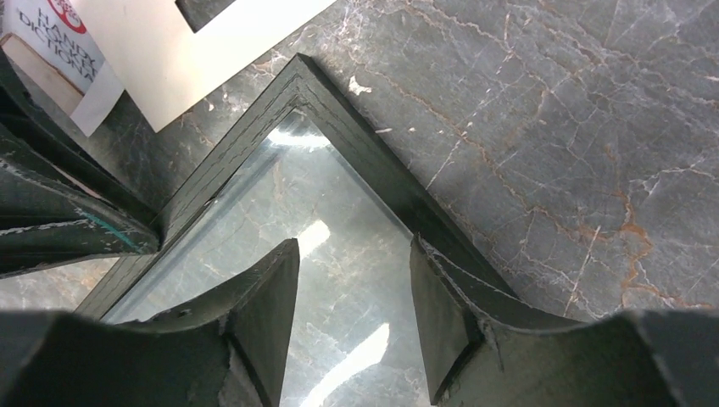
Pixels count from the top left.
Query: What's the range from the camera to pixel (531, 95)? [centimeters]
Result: It's about 14.9 cm away.
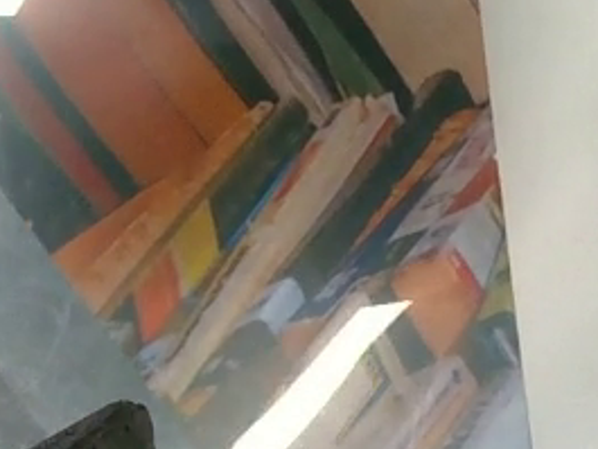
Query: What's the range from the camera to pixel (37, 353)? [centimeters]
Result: It's about 19.8 cm away.
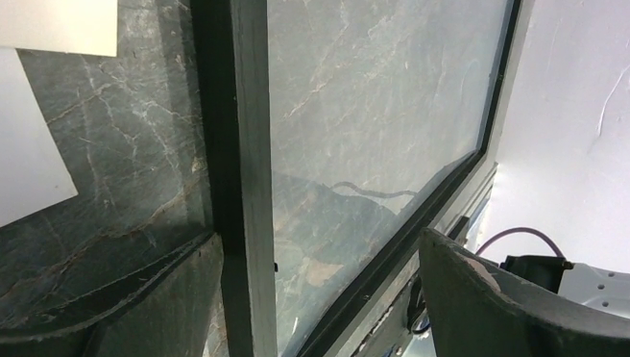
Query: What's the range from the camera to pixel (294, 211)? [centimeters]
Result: It's about 19.3 cm away.
